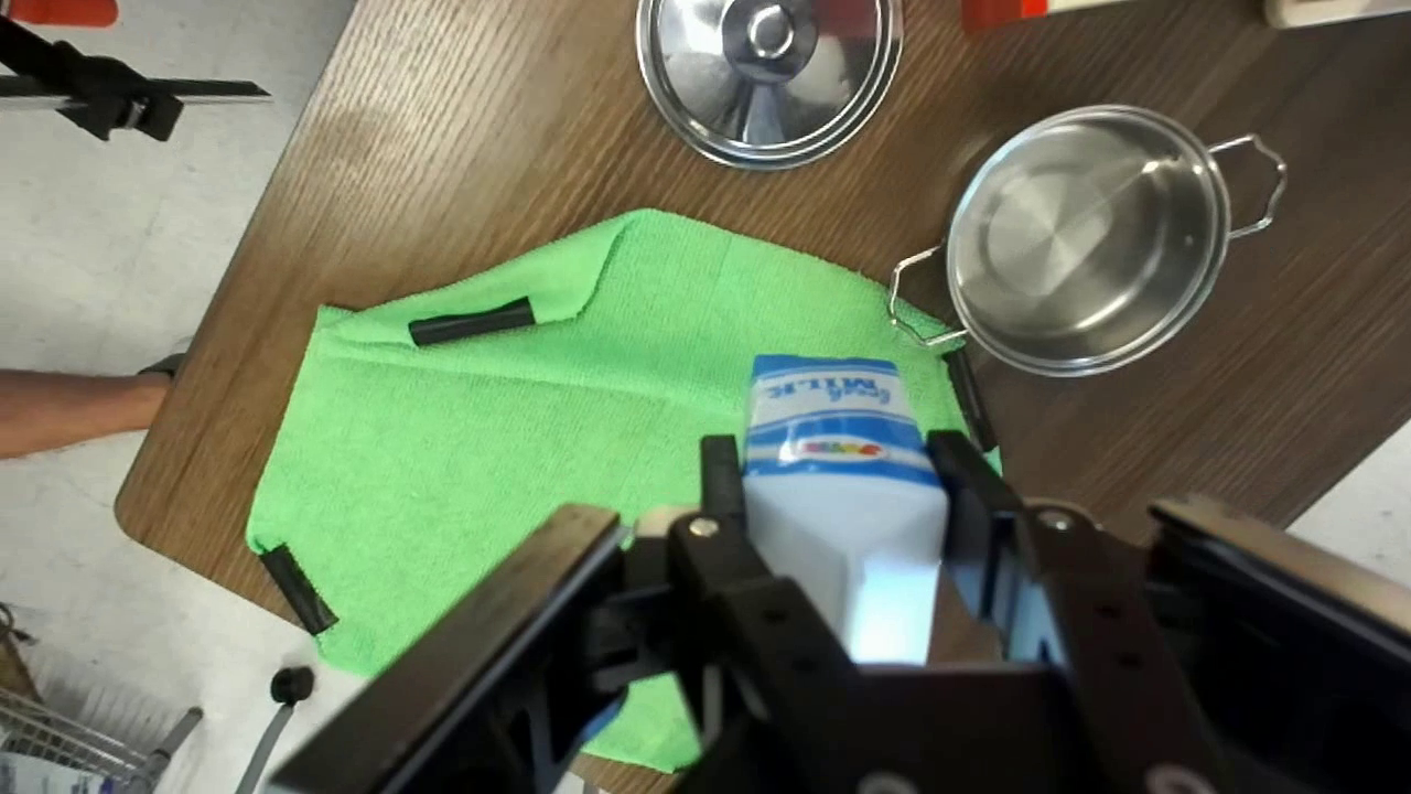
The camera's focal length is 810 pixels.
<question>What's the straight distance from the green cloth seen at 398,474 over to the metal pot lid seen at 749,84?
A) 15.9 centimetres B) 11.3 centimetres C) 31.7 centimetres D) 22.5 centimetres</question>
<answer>D</answer>
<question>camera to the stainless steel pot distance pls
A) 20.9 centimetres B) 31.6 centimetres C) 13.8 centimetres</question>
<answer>B</answer>
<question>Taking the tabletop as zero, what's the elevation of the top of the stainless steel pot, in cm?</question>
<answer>2.0 centimetres</answer>
